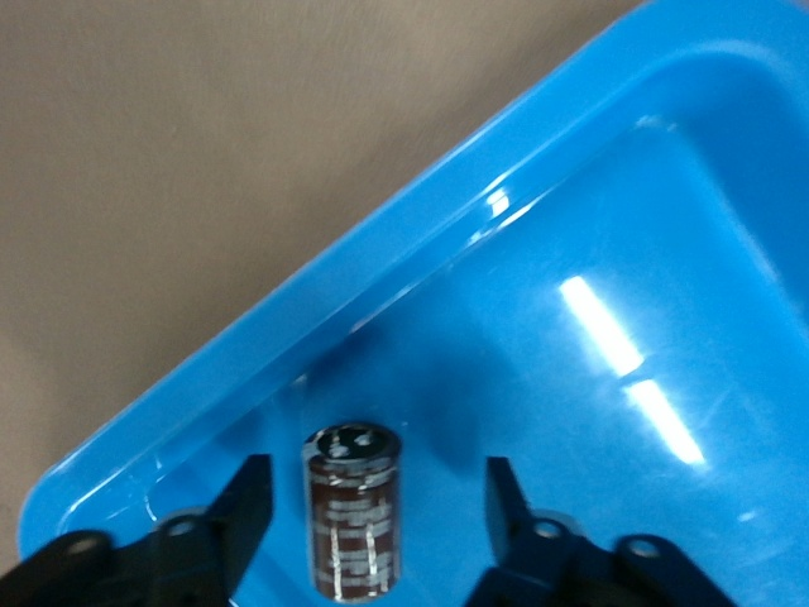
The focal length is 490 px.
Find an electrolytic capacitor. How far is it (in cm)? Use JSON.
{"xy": [354, 511], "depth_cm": 12.9}
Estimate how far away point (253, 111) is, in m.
0.144
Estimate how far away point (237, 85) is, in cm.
14.3
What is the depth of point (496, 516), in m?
0.124
